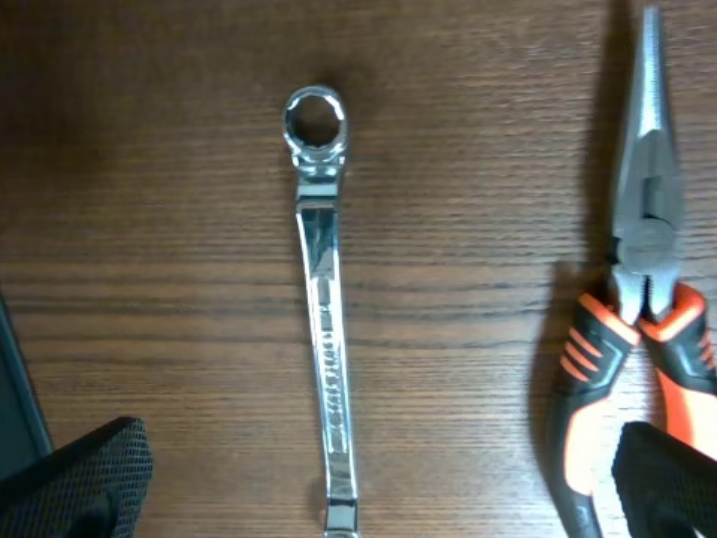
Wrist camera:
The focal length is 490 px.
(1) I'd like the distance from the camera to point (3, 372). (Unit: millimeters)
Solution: Approx. 168 millimetres.
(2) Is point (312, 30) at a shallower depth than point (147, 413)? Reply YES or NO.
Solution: YES.
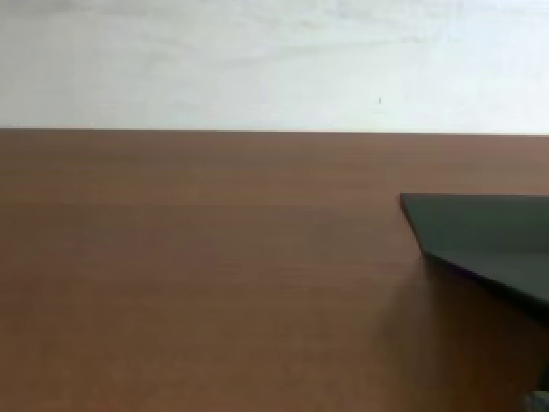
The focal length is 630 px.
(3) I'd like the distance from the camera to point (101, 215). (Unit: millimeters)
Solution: Approx. 485 millimetres.
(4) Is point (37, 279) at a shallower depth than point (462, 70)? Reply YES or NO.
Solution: YES.
